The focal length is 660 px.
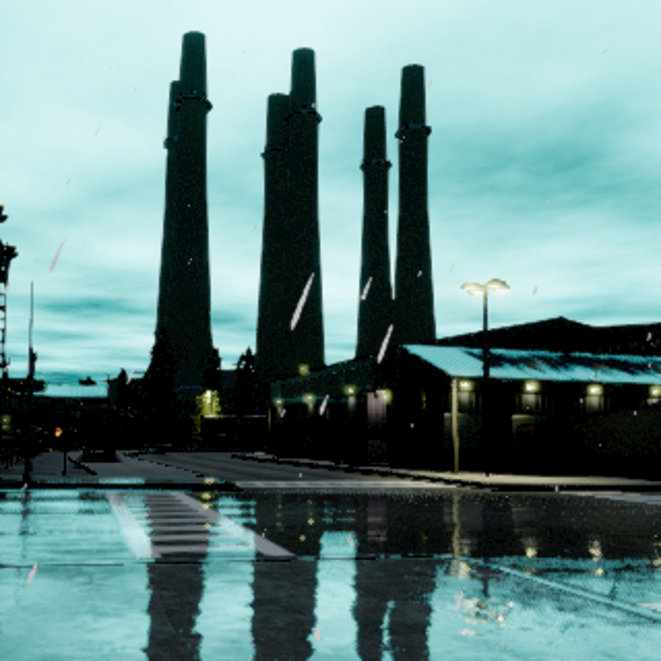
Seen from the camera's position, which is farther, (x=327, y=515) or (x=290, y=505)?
(x=290, y=505)

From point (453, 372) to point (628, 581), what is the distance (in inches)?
1118

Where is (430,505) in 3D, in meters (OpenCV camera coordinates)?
(3.15, 5.85, 22.07)

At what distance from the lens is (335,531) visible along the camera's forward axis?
14.9m

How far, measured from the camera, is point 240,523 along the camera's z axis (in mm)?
15699

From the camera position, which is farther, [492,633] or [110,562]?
[110,562]

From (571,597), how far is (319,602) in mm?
3097

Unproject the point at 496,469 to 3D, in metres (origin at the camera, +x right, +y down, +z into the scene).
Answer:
(10.66, 9.54, 45.57)

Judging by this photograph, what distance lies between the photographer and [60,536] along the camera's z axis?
41.6ft

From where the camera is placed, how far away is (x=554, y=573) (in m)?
11.2

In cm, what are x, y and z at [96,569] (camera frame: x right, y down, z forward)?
(-323, 331, 844)

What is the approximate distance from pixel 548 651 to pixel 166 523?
36.2 feet

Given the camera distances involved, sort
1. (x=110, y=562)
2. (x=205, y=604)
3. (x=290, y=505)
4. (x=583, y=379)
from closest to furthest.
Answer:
(x=205, y=604), (x=110, y=562), (x=290, y=505), (x=583, y=379)

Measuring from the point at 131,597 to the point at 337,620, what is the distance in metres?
2.36

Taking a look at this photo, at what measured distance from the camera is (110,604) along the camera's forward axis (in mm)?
6693

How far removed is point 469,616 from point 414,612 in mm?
567

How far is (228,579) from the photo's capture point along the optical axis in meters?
8.24

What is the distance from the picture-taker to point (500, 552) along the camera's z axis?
13.0 m

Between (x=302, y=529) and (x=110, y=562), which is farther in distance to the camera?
(x=302, y=529)

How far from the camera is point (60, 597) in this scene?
6.82 meters

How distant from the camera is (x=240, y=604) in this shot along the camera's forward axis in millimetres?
7024

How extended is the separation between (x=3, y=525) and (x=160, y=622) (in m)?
9.72

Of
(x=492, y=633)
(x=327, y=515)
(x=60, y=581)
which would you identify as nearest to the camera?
(x=492, y=633)
